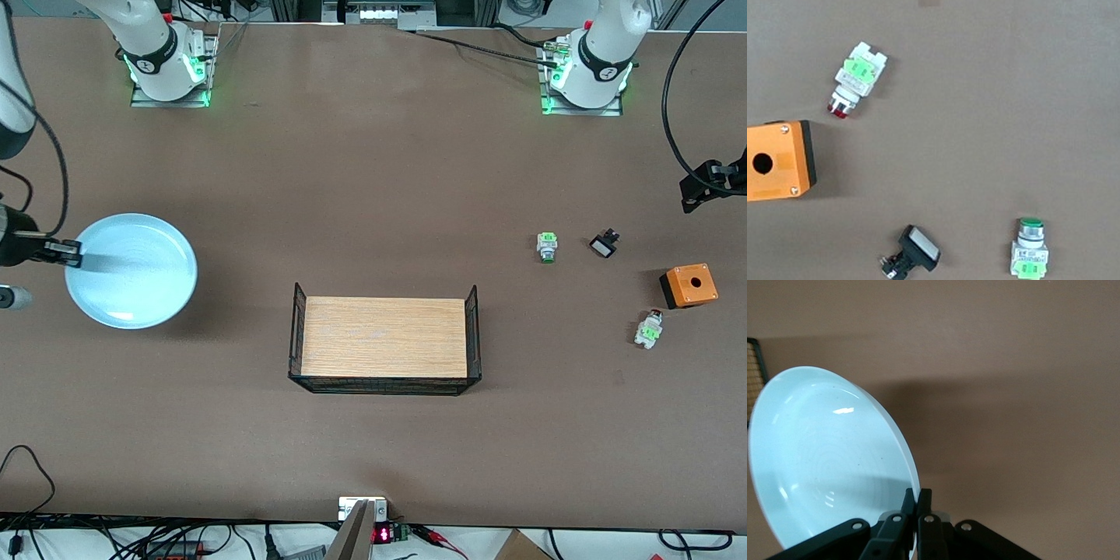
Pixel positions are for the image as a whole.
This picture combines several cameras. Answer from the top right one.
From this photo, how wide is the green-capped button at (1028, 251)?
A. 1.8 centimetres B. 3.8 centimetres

B

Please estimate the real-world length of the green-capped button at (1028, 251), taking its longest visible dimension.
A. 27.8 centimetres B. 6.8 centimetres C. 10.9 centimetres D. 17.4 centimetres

B

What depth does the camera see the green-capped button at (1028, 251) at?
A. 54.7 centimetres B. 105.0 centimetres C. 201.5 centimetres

A

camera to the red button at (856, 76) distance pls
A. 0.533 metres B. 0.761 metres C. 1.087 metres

A

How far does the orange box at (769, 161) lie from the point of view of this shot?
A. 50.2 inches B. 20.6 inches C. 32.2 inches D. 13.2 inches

B

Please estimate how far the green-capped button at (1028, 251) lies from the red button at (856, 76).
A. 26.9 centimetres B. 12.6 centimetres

A

